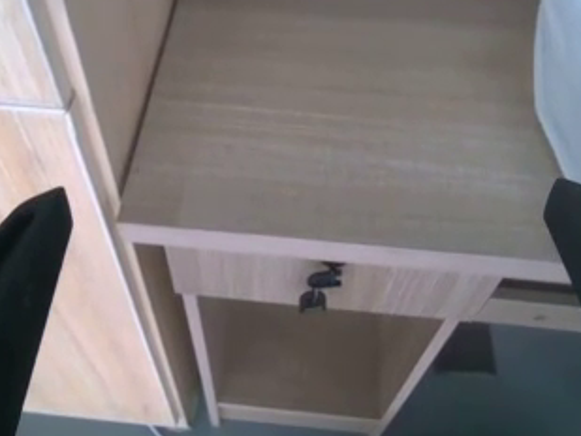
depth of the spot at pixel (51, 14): 13.2 inches.
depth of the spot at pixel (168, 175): 19.1 inches.
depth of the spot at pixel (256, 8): 23.7 inches.
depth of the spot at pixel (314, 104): 21.1 inches.
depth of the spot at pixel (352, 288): 21.4 inches.
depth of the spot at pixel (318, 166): 19.7 inches.
